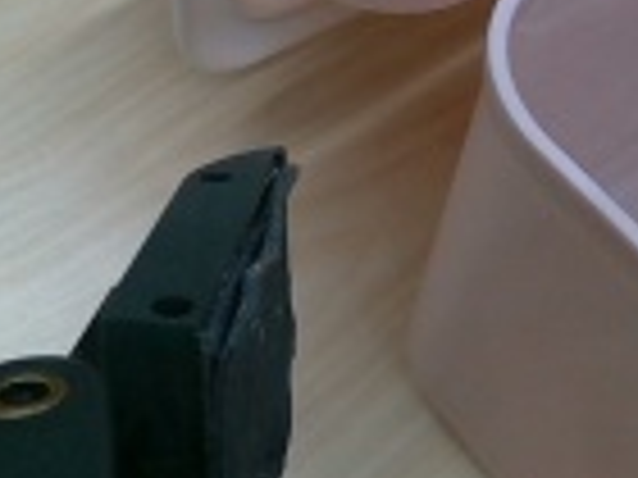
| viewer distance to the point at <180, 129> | 285 mm |
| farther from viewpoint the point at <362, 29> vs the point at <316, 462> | The point at <362, 29> |
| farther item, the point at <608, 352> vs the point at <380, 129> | The point at <380, 129> |
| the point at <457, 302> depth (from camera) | 199 mm |
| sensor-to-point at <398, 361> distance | 256 mm |
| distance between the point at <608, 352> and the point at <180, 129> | 160 mm |
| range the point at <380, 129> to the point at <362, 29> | 37 mm |
